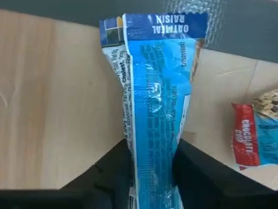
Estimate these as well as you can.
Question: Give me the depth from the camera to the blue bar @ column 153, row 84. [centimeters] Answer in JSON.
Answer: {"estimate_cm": 8.4}

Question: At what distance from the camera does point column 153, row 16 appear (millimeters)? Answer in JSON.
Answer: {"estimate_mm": 80}

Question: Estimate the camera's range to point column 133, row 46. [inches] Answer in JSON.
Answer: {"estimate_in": 3.2}

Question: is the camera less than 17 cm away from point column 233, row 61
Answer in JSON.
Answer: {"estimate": true}

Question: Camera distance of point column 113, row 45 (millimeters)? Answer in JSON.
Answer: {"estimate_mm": 83}

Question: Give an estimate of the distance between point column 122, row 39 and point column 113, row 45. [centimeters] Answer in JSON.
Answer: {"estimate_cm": 0.4}

